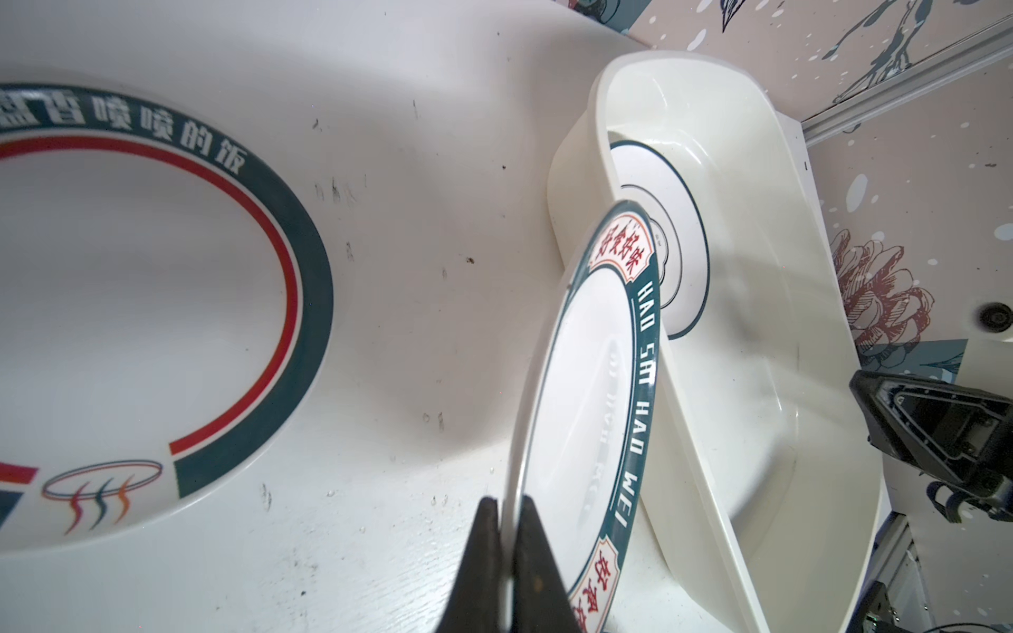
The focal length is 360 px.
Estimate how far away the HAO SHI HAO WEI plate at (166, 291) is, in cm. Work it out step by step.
Real size ~ 17.4 cm
Edges: (166, 107), (166, 510)
Size in the image = 510 - 107 = 403 px
Distance = focal length * real size / size in the image = 360 * 17.4 / 403 = 15.5 cm
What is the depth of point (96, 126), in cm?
16.2
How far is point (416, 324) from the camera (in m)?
0.238
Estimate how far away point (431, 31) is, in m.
0.281
